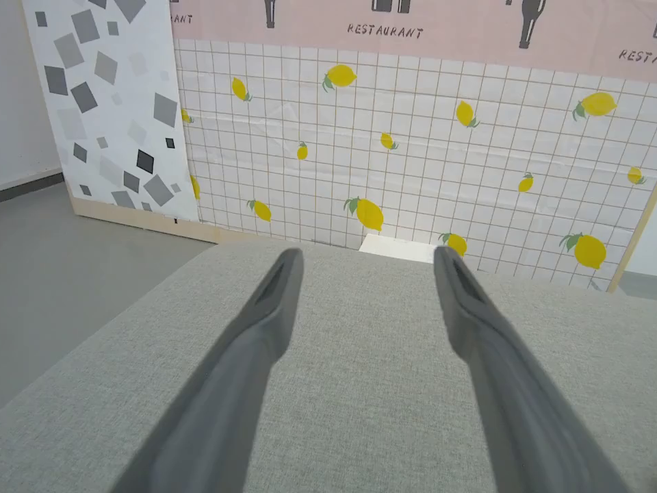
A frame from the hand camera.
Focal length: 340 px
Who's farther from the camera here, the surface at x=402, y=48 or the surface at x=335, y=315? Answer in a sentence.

For the surface at x=402, y=48 versus the surface at x=335, y=315, the deeper object is the surface at x=402, y=48.

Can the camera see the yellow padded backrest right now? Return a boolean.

false

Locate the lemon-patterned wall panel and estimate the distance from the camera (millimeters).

x=432, y=136, 810mm

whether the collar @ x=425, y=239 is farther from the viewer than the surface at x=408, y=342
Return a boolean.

I don't see any collar in this image.

